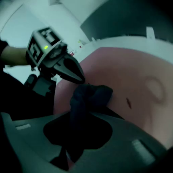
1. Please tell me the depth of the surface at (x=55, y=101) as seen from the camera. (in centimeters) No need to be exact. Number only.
20
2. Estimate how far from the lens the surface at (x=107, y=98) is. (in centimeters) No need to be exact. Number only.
11
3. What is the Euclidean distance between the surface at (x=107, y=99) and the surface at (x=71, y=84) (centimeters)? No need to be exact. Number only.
15
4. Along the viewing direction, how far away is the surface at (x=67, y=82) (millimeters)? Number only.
237
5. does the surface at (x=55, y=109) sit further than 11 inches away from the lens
no
